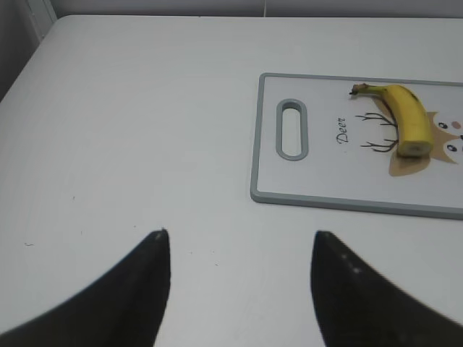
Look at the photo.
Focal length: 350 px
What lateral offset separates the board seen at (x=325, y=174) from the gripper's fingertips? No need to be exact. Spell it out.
One hundred four millimetres right
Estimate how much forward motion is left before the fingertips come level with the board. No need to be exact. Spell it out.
Two hundred eighty-six millimetres
